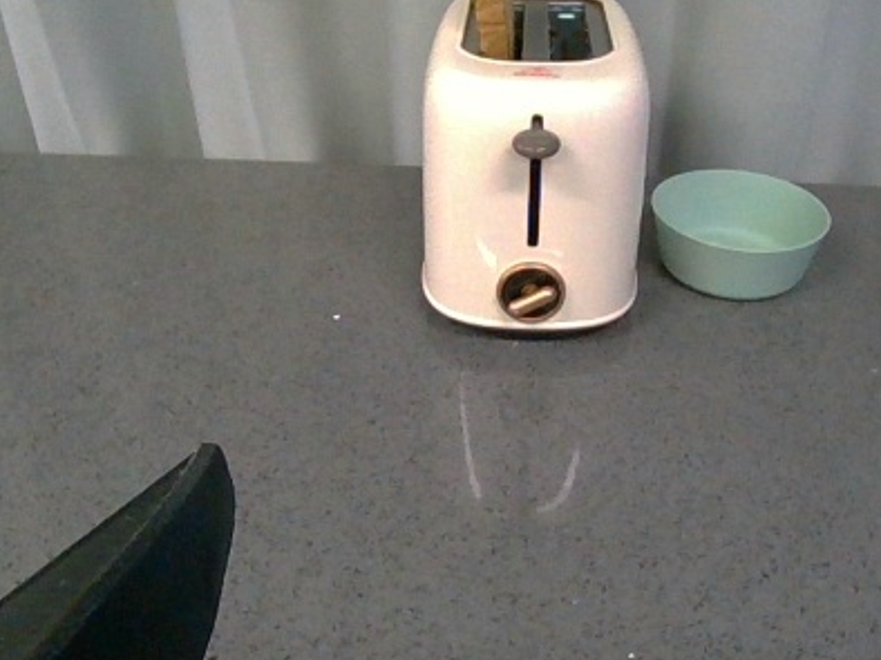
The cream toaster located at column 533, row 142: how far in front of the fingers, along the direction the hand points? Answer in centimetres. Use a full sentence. Along the gripper's pointing direction, the cream toaster located at column 533, row 142 lies ahead of the fingertips by 34.7 centimetres.
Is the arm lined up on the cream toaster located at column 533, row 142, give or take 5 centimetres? no
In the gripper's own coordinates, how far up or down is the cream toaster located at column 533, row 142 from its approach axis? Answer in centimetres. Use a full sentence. The gripper's vertical error to the cream toaster located at column 533, row 142, expressed in its own frame, is 8.8 centimetres down.
